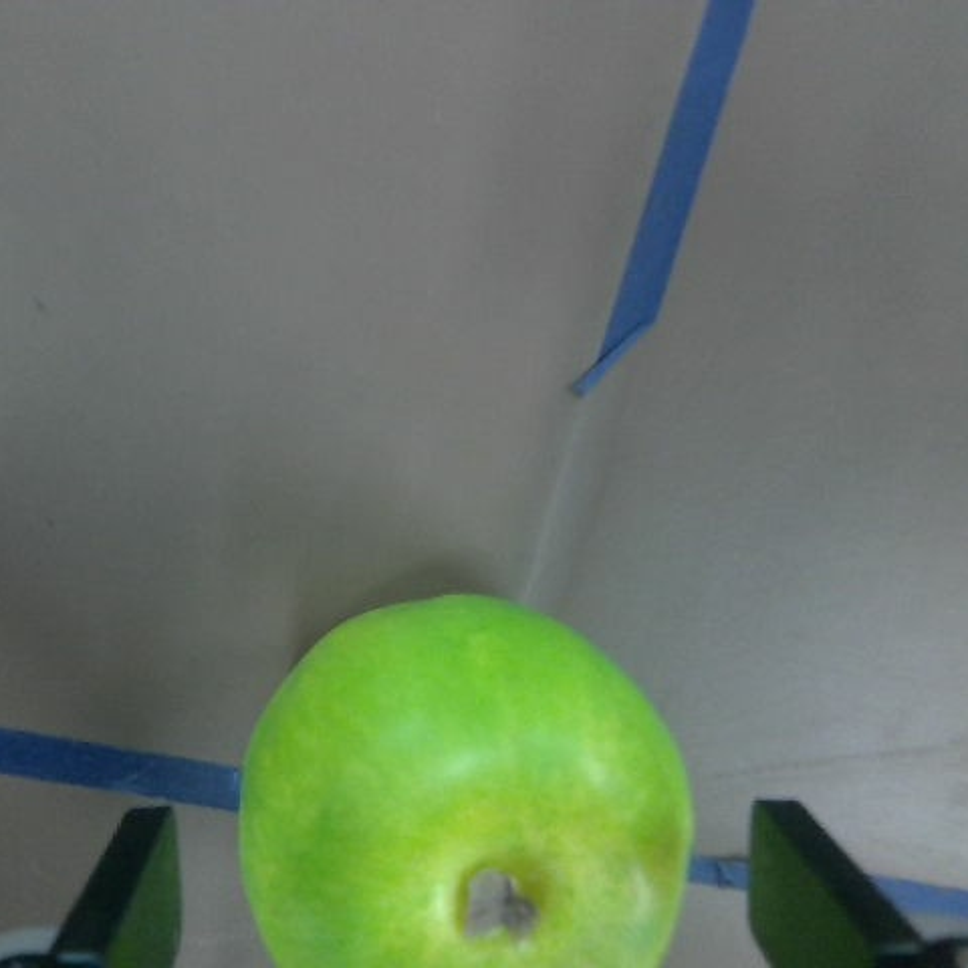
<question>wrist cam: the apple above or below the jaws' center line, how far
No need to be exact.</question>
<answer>up: 14 millimetres</answer>
